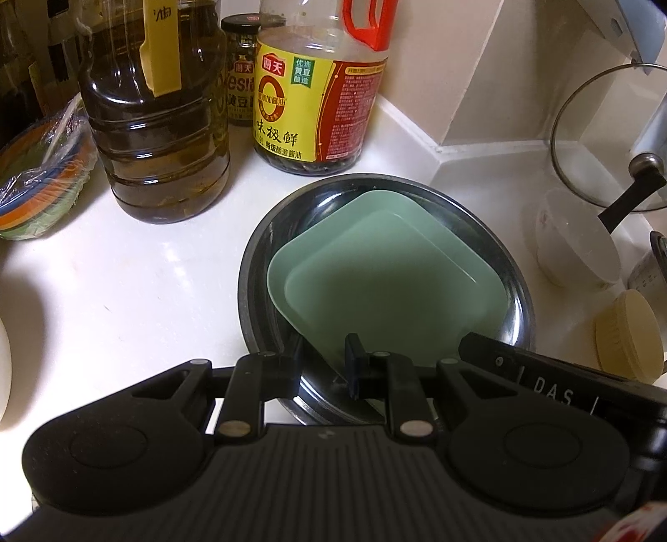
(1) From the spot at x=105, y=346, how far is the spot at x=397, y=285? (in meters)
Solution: 0.198 meters.
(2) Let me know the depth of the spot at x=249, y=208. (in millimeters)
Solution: 250 millimeters.
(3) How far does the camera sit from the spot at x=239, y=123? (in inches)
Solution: 12.2 inches.
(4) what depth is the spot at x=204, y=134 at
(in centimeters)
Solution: 19.2 centimeters.
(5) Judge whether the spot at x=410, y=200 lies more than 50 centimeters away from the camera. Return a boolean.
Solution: False
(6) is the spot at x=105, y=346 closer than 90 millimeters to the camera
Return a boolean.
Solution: False
